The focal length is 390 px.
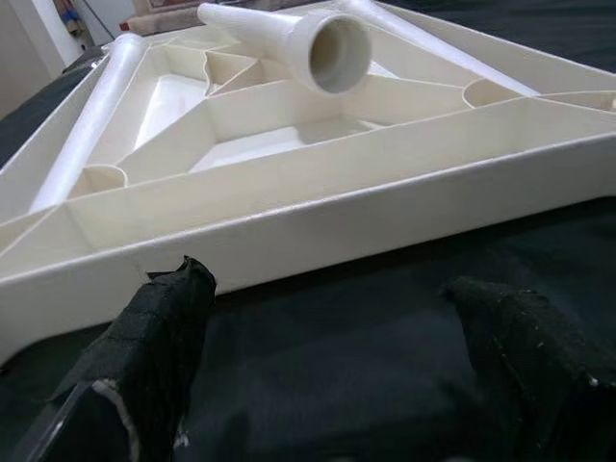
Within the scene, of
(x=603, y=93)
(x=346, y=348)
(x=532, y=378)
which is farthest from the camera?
(x=603, y=93)

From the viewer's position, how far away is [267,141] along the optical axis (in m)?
0.252

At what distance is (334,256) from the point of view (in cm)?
15.2

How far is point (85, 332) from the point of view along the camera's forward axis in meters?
0.138

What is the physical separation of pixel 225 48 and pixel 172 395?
31.7 cm

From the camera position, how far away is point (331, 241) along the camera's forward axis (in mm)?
145

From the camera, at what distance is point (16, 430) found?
122 mm

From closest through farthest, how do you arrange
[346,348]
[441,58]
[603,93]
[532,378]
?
[532,378], [346,348], [603,93], [441,58]

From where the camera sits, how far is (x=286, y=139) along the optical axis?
250mm

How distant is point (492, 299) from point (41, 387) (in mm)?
145

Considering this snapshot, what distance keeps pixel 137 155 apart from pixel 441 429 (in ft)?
0.570

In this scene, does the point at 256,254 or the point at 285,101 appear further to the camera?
the point at 285,101

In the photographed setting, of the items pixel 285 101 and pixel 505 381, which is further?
pixel 285 101

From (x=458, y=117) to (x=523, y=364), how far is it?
129mm

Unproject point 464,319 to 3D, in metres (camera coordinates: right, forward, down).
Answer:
(0.037, 0.094, 0.021)

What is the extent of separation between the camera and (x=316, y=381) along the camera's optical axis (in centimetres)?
12.5

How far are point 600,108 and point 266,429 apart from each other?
19.2 cm

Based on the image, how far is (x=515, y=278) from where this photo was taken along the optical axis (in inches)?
5.59

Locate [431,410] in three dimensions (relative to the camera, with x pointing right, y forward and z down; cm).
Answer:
(3.5, 11.3, 5.2)

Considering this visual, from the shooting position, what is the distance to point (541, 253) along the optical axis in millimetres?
150

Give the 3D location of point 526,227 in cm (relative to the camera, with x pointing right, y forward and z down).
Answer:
(8.9, 16.1, -0.2)

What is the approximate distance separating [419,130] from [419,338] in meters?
0.089
